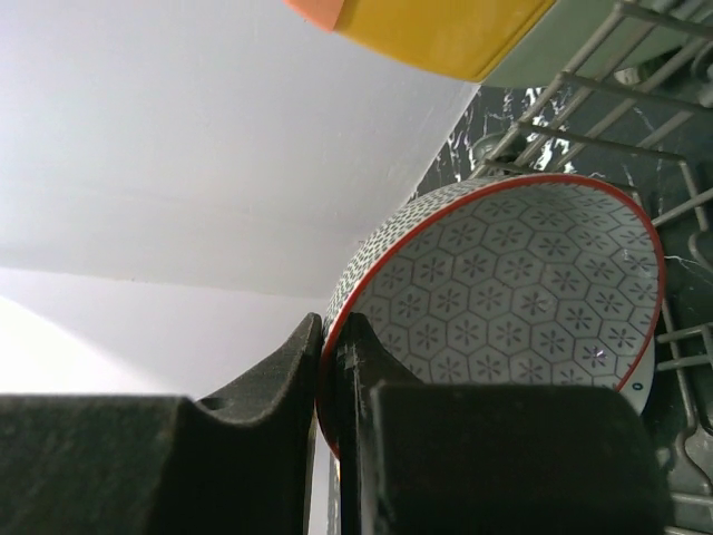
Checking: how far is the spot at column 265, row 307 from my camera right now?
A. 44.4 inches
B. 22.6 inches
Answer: A
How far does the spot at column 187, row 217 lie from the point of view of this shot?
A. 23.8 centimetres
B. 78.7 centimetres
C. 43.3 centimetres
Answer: B
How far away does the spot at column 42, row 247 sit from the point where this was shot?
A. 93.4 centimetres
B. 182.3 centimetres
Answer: A
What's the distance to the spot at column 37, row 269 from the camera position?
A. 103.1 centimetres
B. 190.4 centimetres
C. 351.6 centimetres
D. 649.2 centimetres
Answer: A
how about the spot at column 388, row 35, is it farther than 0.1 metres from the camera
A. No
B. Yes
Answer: B
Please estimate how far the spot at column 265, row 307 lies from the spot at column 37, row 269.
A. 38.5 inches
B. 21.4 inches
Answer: B
